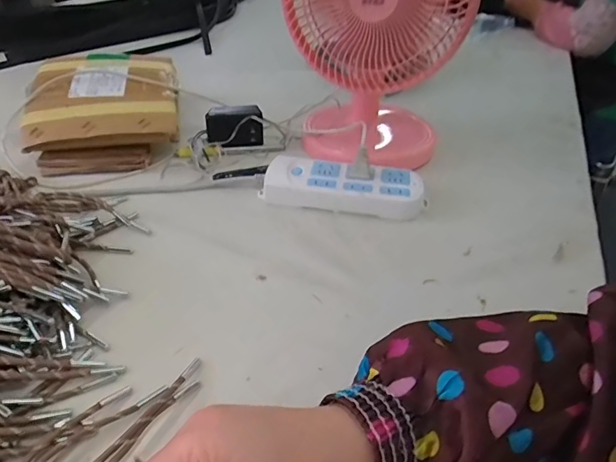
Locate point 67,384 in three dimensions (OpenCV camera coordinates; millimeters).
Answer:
(-177, 113, 336)

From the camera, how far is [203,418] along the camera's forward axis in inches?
7.94

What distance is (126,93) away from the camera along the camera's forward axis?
0.615 metres

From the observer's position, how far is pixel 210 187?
56.0cm

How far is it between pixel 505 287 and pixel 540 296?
0.107ft

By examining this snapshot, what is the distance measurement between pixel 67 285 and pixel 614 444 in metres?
0.401

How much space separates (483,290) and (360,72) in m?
0.292

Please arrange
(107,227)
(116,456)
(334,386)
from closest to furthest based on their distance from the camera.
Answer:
(116,456)
(334,386)
(107,227)

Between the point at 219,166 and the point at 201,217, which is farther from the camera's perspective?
the point at 219,166

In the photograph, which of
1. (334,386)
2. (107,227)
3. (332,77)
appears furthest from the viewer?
(332,77)

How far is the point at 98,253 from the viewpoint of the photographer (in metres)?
0.452

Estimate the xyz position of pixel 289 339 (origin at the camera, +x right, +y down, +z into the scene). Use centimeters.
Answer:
(-1.5, 9.1, 38.2)

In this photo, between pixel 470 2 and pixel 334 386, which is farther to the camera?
pixel 470 2

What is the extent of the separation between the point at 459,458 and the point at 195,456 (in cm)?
12.0

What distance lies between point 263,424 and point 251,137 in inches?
19.09

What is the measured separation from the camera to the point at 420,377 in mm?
234

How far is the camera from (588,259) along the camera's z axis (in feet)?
1.523

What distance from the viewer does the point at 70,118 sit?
0.575 metres

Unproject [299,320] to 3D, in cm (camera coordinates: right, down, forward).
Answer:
(-0.7, 7.9, 40.0)

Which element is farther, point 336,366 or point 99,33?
point 99,33

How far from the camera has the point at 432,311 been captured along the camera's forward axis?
417 mm

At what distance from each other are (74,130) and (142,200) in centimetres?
14.1

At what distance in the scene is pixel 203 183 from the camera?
1.860 feet
